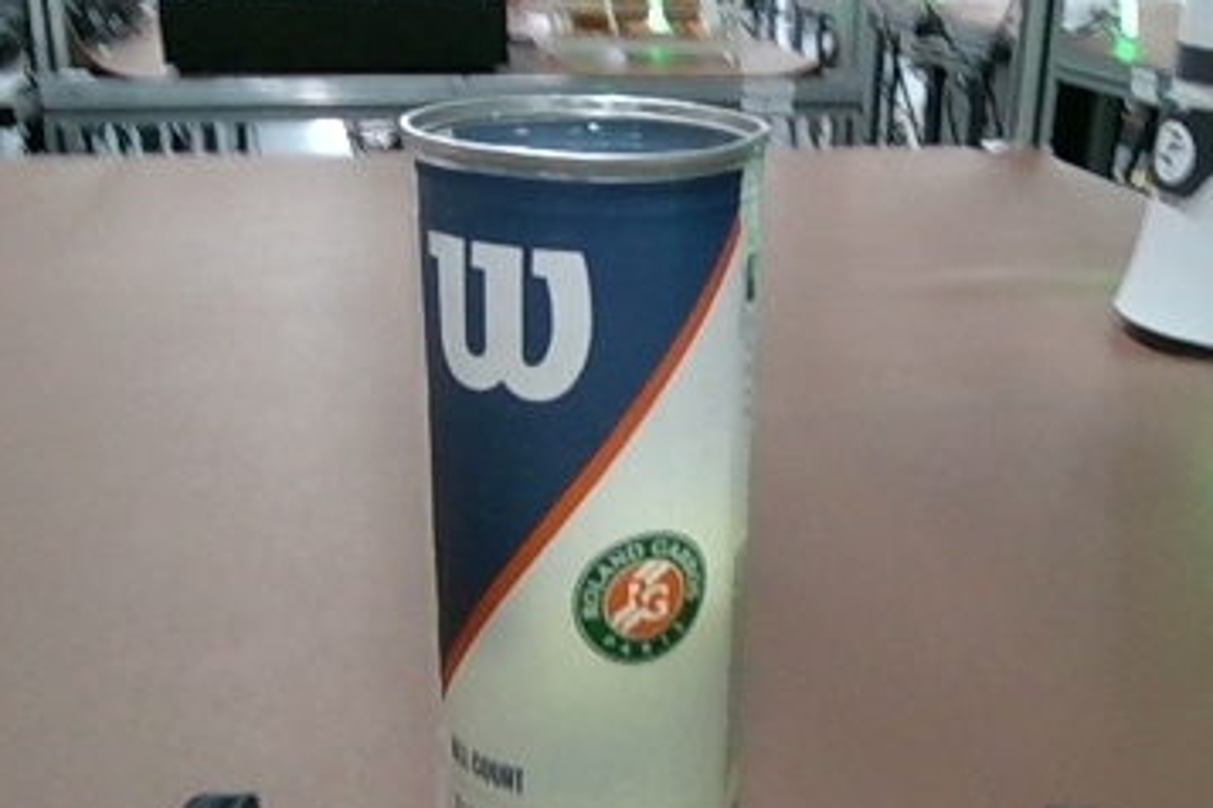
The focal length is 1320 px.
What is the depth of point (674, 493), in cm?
26.8
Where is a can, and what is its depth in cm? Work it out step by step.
Pixel: (586, 602)
Endpoints: (436, 555), (742, 555)
Apparent size = 742 - 436 = 306 px
Actual size ~ 6.6 cm
Depth = focal length * actual size / apparent size = 1320 * 6.6 / 306 = 28.5 cm
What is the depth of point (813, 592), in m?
0.524
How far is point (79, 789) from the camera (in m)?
0.394
